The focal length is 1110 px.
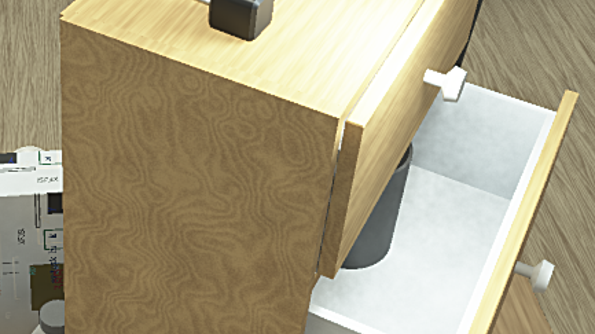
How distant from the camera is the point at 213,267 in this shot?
2.560 feet

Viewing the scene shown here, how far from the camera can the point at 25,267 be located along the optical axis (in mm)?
1015

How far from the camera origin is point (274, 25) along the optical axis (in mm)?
724

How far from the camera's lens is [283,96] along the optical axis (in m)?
0.667

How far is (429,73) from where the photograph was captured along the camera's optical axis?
836mm

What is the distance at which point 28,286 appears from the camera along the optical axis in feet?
3.388

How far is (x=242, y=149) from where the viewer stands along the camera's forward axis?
703mm

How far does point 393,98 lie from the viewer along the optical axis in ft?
2.433

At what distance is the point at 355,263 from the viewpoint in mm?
979

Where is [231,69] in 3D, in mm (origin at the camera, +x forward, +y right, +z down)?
(681, -40, -60)
